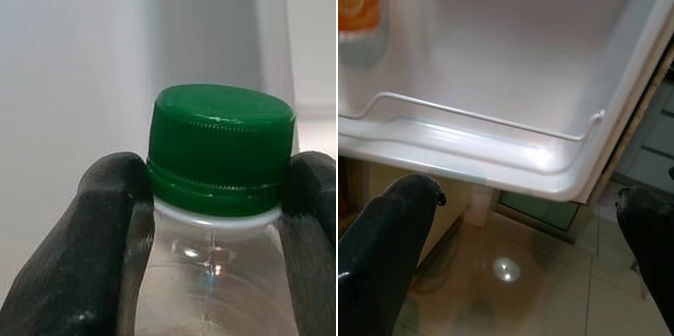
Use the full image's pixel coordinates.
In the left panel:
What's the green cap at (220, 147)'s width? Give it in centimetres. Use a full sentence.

The green cap at (220, 147) is roughly 2.7 centimetres across.

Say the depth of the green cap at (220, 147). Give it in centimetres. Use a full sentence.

The camera sees the green cap at (220, 147) at a depth of 8.4 centimetres.

